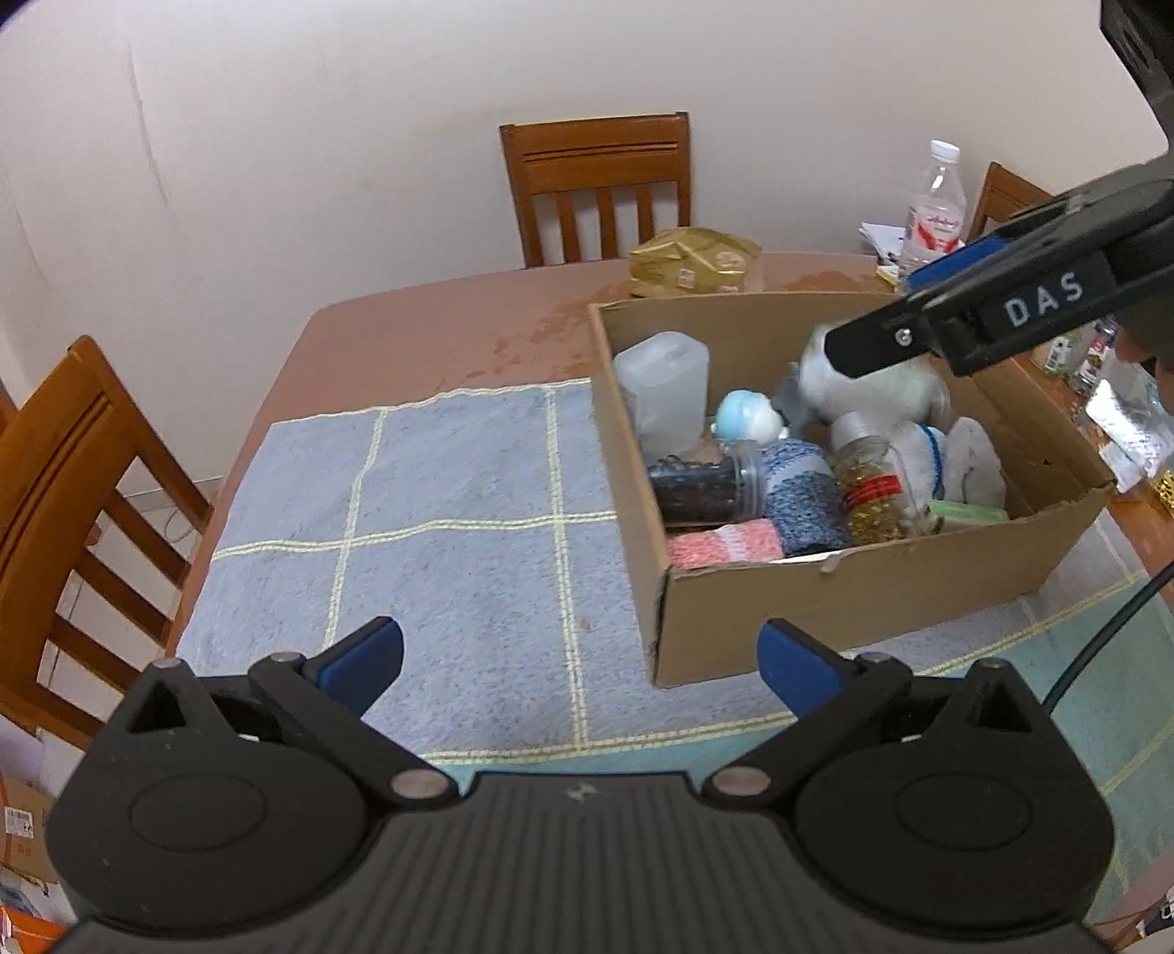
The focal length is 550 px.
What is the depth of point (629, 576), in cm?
32.2
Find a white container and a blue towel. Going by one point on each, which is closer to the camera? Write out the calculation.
White container: at (665, 382), depth: about 33.0 cm
Blue towel: at (441, 478), depth: about 38.8 cm
Depths: 33.0 < 38.8
Answer: white container
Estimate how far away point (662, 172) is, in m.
1.00
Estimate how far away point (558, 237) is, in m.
1.07
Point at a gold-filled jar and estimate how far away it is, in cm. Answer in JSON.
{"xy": [874, 492], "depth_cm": 29.1}
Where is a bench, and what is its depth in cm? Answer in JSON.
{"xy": [456, 316], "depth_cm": 57.5}
